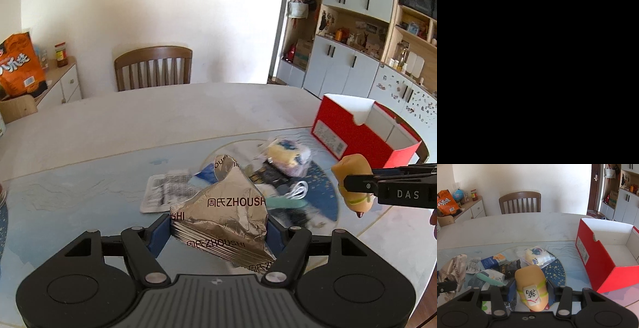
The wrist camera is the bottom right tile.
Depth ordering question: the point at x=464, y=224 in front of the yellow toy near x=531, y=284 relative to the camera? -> No.
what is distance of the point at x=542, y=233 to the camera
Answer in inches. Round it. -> 18 inches.
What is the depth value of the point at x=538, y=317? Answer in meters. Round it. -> 0.05 meters.
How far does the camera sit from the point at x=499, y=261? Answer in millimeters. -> 304 millimeters.
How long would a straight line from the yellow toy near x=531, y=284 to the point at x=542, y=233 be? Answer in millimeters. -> 346 millimeters.
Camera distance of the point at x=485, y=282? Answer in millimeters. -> 210 millimeters.
